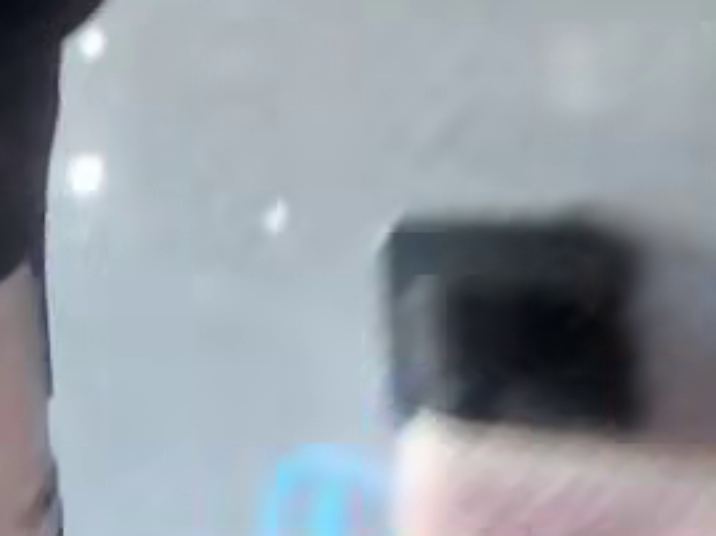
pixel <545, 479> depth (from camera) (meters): 0.246
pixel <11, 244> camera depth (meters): 0.062
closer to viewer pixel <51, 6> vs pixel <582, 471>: pixel <51, 6>
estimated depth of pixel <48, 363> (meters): 0.075
